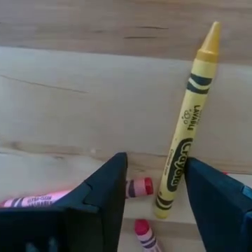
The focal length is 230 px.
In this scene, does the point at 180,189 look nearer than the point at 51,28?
No

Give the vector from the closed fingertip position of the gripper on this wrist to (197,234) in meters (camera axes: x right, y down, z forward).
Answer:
(0.018, 0.036, 0.002)

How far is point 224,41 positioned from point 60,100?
61 millimetres

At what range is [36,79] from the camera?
8.3cm

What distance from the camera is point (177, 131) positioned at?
0.09 meters

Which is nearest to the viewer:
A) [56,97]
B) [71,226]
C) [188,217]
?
[71,226]

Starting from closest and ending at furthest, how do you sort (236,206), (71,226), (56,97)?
(71,226)
(236,206)
(56,97)

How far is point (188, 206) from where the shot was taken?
105mm

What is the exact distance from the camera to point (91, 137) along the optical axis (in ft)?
0.30

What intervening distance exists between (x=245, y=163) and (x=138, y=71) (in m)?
0.06

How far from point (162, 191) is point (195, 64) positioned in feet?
0.18

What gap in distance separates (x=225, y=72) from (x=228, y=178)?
37 mm

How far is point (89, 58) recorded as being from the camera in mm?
79

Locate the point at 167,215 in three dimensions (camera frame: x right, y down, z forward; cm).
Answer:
(1.9, 4.2, 10.6)

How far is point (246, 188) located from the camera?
71 mm

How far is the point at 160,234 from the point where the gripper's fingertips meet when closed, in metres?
0.04

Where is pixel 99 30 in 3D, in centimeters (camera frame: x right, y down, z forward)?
(-0.9, -3.1, 7.5)

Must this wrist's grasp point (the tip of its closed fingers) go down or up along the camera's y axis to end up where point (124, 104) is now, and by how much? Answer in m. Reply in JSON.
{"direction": "up", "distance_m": 0.027}

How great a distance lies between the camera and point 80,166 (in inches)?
3.91

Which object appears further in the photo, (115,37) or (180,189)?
(180,189)

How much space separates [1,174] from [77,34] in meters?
0.07

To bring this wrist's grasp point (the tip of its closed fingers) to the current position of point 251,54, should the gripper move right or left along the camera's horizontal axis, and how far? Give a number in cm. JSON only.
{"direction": "right", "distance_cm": 2.5}

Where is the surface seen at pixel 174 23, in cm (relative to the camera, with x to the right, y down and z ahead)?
(1.6, -3.3, 7.2)

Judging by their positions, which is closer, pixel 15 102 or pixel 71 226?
pixel 71 226

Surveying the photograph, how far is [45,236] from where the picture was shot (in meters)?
0.04

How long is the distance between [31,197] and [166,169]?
63mm

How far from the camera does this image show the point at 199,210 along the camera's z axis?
0.283 feet
